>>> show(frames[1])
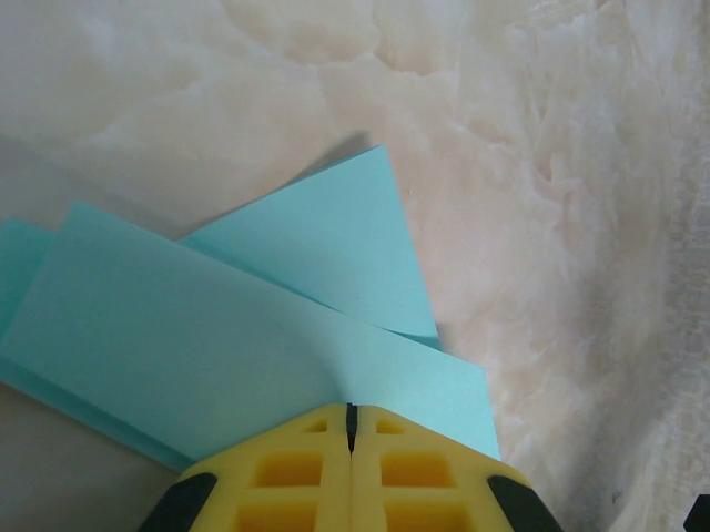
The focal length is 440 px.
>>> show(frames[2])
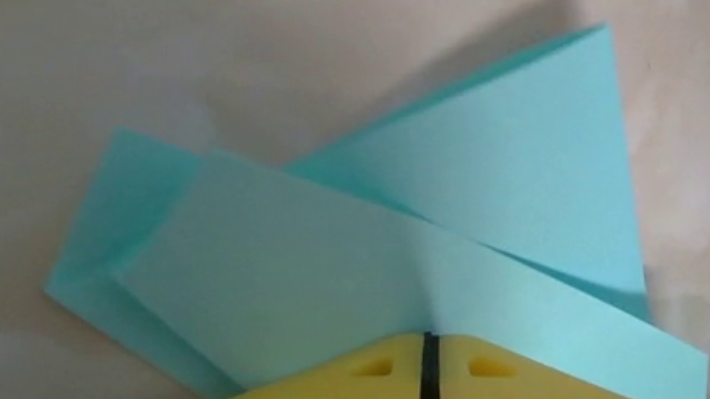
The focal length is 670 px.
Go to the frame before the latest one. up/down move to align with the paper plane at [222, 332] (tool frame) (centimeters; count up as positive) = 2.9
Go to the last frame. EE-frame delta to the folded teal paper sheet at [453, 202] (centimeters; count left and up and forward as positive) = [-0.3, 2.1, 0.9]
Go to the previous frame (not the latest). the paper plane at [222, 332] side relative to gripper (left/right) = left
